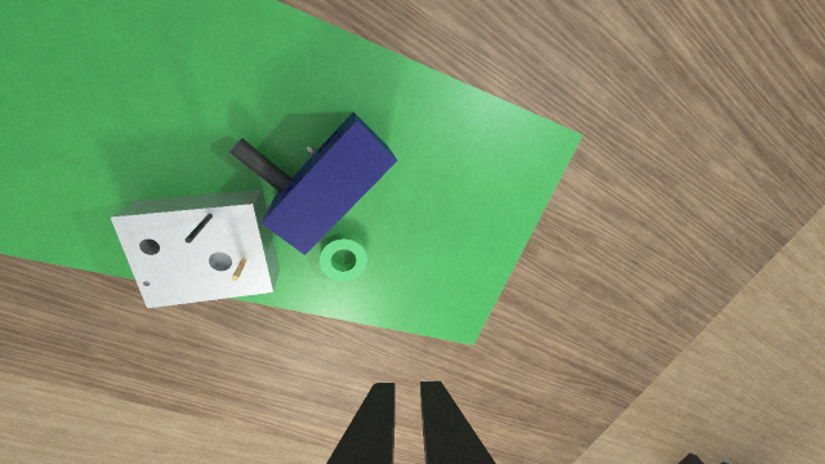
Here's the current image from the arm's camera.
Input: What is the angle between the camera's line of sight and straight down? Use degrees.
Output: 26
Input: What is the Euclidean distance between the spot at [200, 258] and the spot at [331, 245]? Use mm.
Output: 142
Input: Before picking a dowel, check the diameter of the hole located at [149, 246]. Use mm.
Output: 19
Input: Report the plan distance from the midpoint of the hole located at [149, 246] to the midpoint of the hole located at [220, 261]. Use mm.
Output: 68
